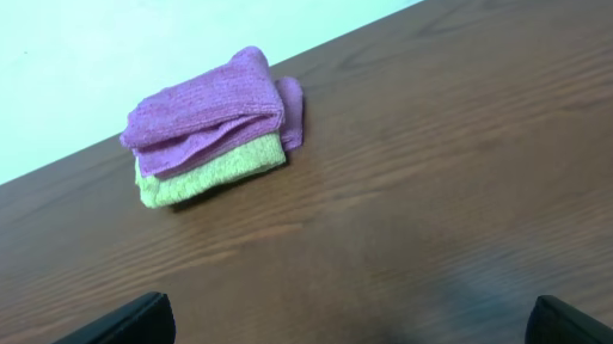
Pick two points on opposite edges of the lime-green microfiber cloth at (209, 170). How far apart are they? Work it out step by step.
Real size ~ 14.2 cm
Opposite edges: (138, 185), (285, 155)
Size in pixels = sqrt((285 - 138)**2 + (185 - 155)**2) = 150 px
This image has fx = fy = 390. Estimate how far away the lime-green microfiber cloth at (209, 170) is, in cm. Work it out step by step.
Distance from the camera = focal length * real size / size in pixels = 390 * 14.2 / 150 = 36.9 cm
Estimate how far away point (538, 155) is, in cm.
29.8
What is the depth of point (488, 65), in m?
0.407
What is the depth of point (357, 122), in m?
0.411
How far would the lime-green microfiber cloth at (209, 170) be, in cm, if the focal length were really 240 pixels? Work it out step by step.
Distance from the camera = focal length * real size / size in pixels = 240 * 14.2 / 150 = 22.7 cm
